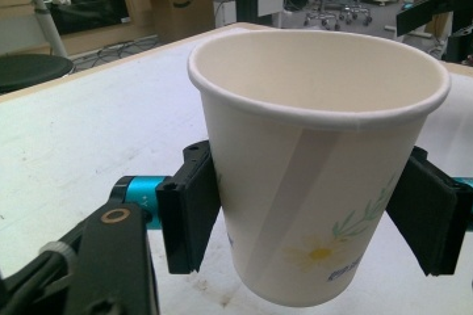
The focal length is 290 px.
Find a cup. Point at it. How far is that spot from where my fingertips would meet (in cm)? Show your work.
Where the fingertips would meet: pixel (300, 176), depth ≈ 11.4 cm
Cup: pixel (313, 163), depth ≈ 6.3 cm
Ahead = object depth - fingertip depth = 6.3 - 11.4 = -5.1 cm
Right of the fingertips ≈ -0.1 cm
Down from the fingertips ≈ -0.6 cm
Straight-line distance = √(ahead² + right² + down²) = √((-5.1)² + (-0.1)² + (-0.6)²) = 5.1 cm
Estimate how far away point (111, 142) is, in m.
0.275
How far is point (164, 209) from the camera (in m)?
0.074
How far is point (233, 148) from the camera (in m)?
0.070
